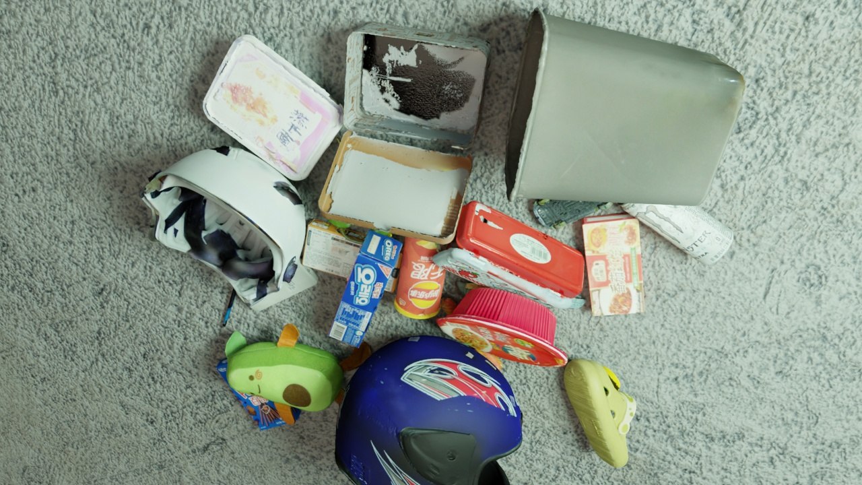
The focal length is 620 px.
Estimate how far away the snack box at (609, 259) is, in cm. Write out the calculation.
Edge pixels: (609, 214), (617, 314)
Actual size ≈ 14.3 cm
Size in pixels = √((617 - 609)² + (314 - 214)²) = 100 px
Depth = focal length · actual size / size in pixels = 620 · 14.3 / 100 = 88.7 cm
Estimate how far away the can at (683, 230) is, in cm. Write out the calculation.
Edge pixels: (626, 203), (714, 263)
Actual size ≈ 14.0 cm
Size in pixels = √((714 - 626)² + (263 - 203)²) = 107 px
Depth = focal length · actual size / size in pixels = 620 · 14.0 / 107 = 81.1 cm
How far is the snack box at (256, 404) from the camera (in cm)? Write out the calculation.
Edge pixels: (216, 367), (295, 421)
Actual size ≈ 17.4 cm
Size in pixels = √((295 - 216)² + (421 - 367)²) = 96 px
Depth = focal length · actual size / size in pixels = 620 · 17.4 / 96 = 112.4 cm
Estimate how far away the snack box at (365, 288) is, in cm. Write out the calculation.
Edge pixels: (388, 236), (341, 341)
Actual size ≈ 17.3 cm
Size in pixels = √((388 - 341)² + (341 - 236)²) = 115 px
Depth = focal length · actual size / size in pixels = 620 · 17.3 / 115 = 93.3 cm
